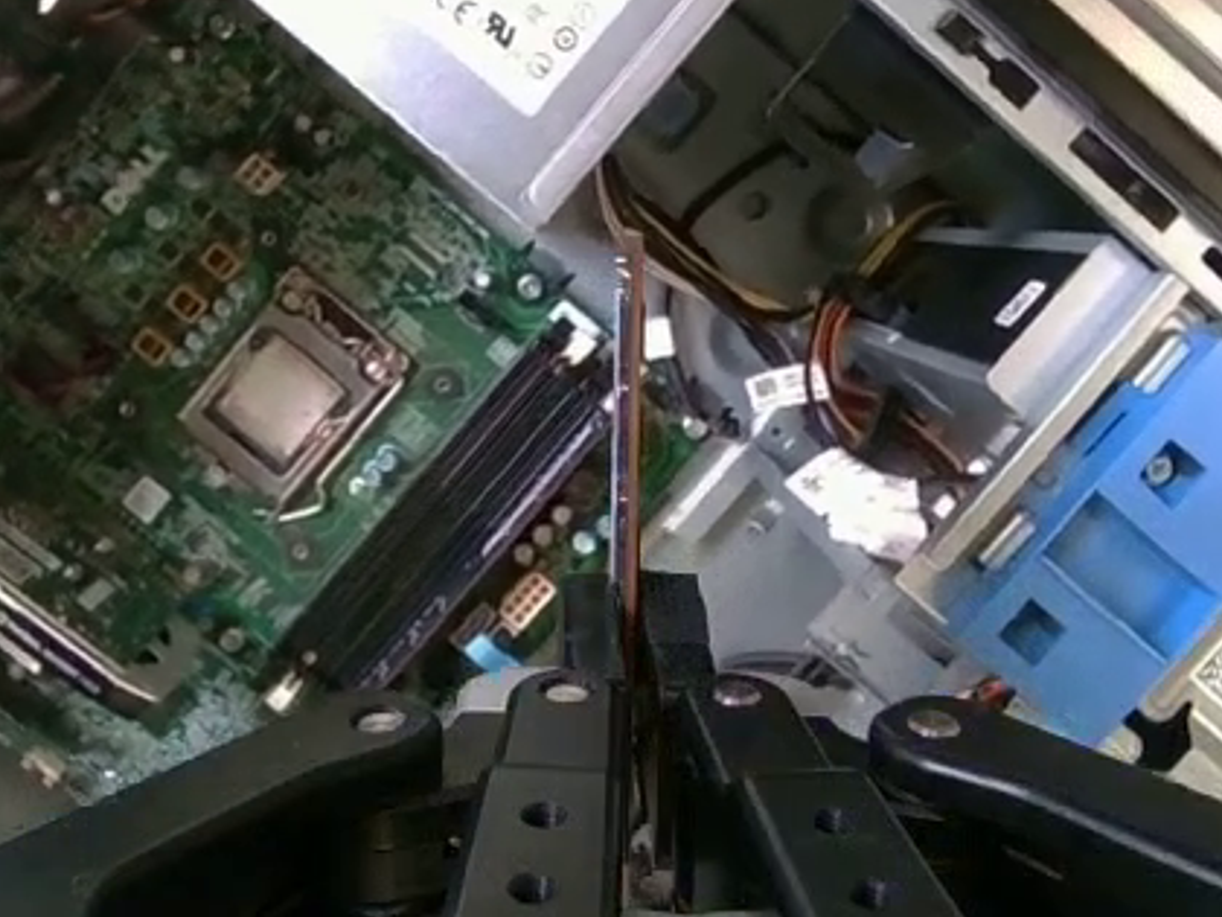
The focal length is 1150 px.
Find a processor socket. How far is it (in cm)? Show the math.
Pixel: (312, 368)
Endpoints: (231, 471), (356, 314)
Span in the image = sqrt((356 - 231)^2 + (471 - 314)^2) = 201 px
True span ≈ 6.7 cm
Depth = focal length * true span / span in the image = 1150 * 6.7 / 201 = 38.3 cm
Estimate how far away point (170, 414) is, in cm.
38.4
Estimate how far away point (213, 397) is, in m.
0.379
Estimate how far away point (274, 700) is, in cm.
37.4
